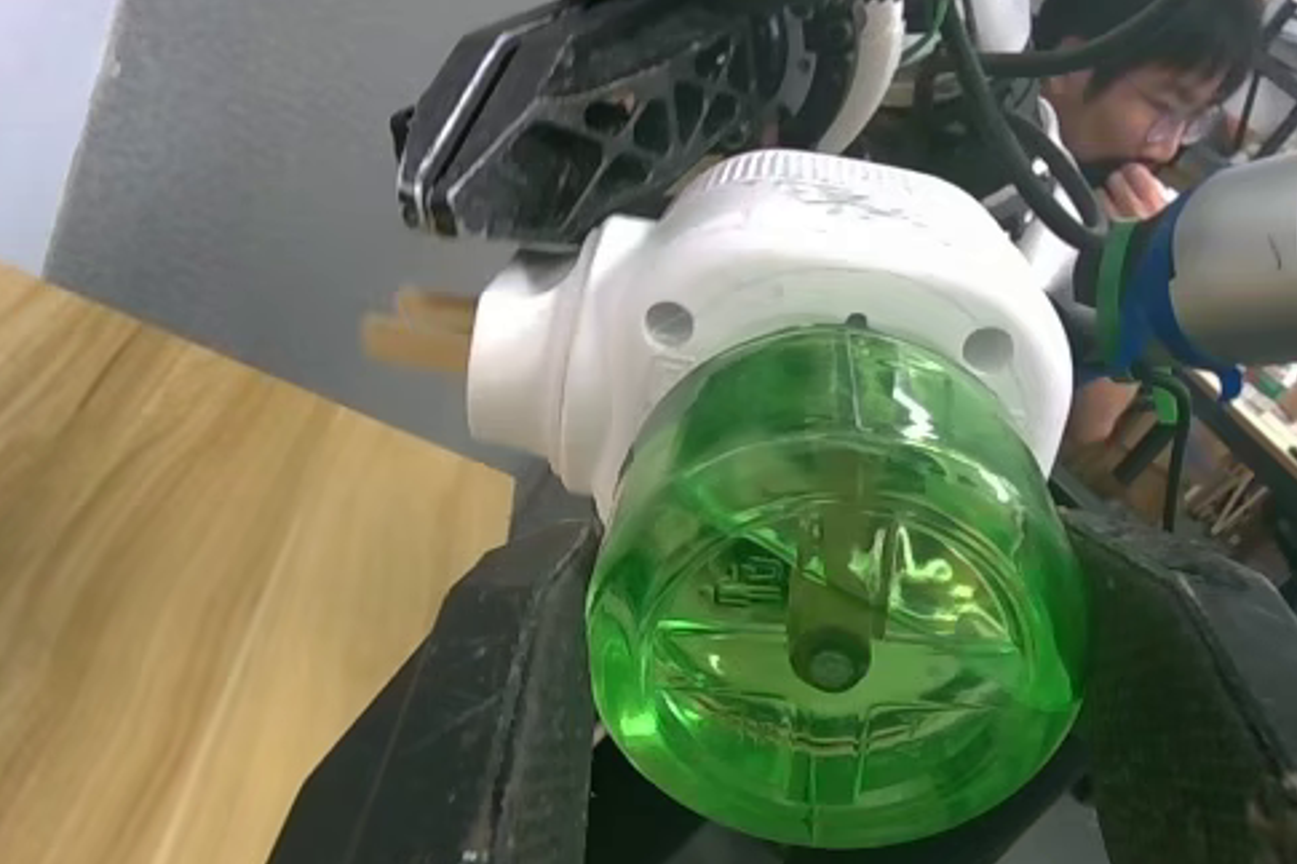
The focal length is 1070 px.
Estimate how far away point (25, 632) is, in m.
0.359
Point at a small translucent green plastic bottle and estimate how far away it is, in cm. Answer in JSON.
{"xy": [838, 603], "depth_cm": 8.7}
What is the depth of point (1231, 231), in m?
0.319
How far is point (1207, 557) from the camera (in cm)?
8.0
